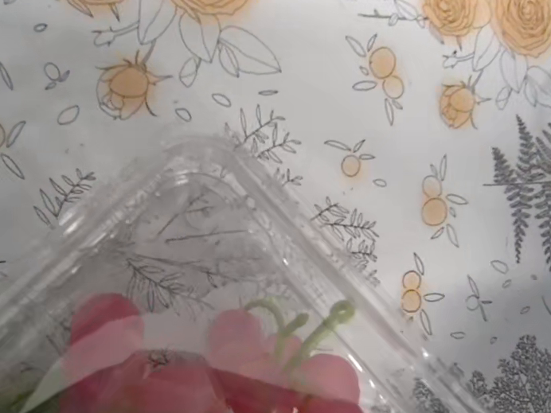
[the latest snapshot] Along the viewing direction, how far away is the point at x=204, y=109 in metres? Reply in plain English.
The depth is 0.201 meters.
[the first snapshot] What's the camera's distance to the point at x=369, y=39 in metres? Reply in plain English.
Around 0.232 meters.
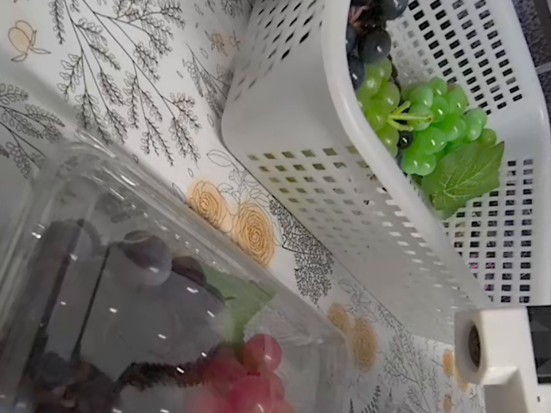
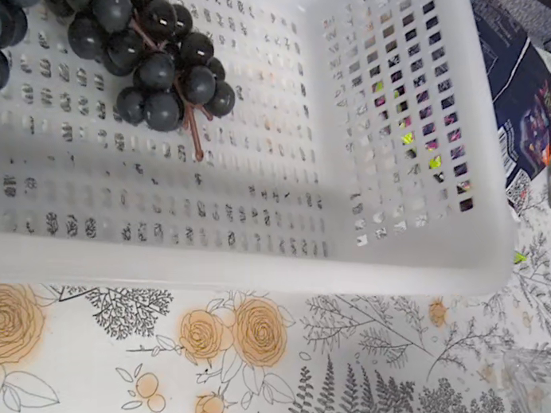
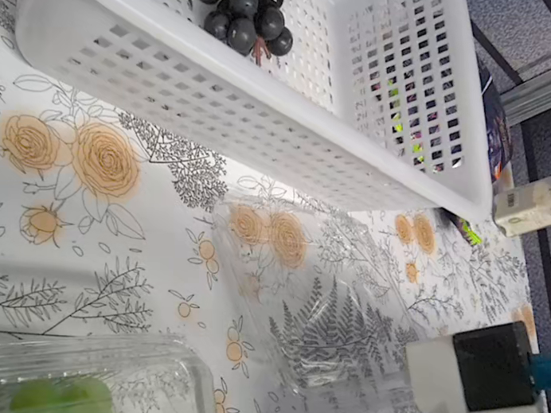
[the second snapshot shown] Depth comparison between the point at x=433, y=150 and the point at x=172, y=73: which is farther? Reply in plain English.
the point at x=433, y=150
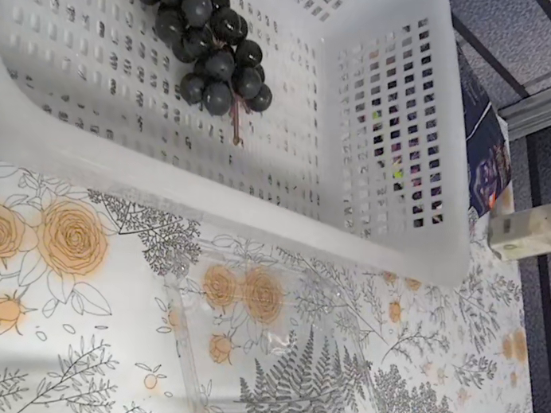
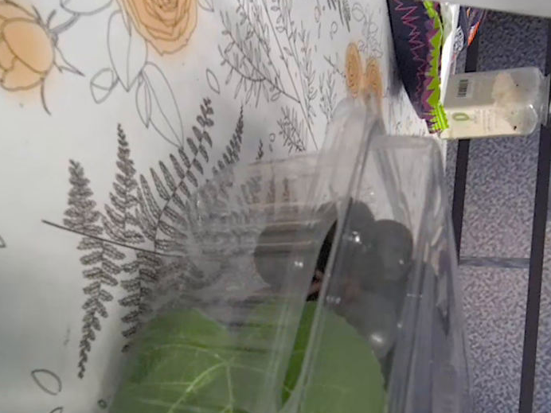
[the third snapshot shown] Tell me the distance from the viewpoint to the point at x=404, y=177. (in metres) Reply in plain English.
I'd say 0.356 meters.
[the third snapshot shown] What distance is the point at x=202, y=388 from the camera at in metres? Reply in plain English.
It's about 0.281 meters away.
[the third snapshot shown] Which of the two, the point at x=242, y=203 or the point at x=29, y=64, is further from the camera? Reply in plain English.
The point at x=242, y=203, I'd say.
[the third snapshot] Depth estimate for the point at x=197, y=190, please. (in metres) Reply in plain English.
Maybe 0.317 meters.
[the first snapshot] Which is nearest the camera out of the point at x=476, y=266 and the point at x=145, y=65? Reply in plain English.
It's the point at x=145, y=65.
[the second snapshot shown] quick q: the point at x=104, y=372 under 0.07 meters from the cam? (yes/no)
No.
